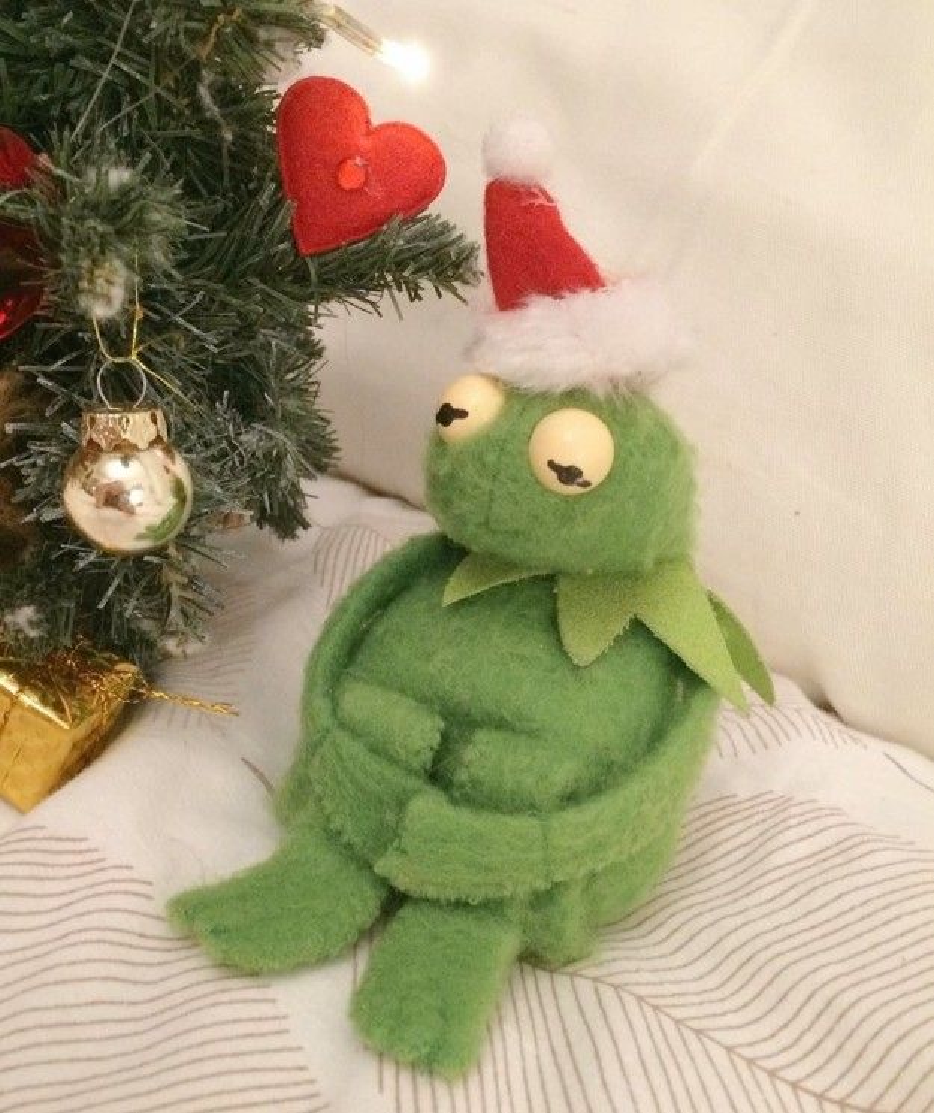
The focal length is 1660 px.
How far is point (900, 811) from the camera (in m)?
0.445
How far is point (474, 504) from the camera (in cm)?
36.9
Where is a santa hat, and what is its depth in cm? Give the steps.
Location: (559, 287)
Endpoints: (484, 141), (613, 389)
Span in the image = √((613 − 484)² + (389 − 141)²) = 280 px
True span ≈ 6.2 cm
Depth = focal length × true span ÷ span in the image = 1660 × 6.2 ÷ 280 = 36.8 cm
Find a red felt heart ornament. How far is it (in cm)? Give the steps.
Location: (348, 166)
Endpoints: (281, 103), (413, 215)
Span in the image = √((413 − 281)² + (215 − 103)²) = 173 px
True span ≈ 4.3 cm
Depth = focal length × true span ÷ span in the image = 1660 × 4.3 ÷ 173 = 41.3 cm
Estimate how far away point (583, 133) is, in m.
0.502
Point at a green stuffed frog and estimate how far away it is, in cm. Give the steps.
Location: (499, 683)
Endpoints: (387, 1049), (626, 287)
Span in the image = √((626 − 387)² + (1049 − 287)²) = 799 px
True span ≈ 17.9 cm
Depth = focal length × true span ÷ span in the image = 1660 × 17.9 ÷ 799 = 37.2 cm
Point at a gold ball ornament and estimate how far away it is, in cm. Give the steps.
Location: (127, 483)
Endpoints: (117, 410), (136, 555)
Span in the image = √((136 − 117)² + (555 − 410)²) = 146 px
True span ≈ 3.3 cm
Depth = focal length × true span ÷ span in the image = 1660 × 3.3 ÷ 146 = 37.5 cm
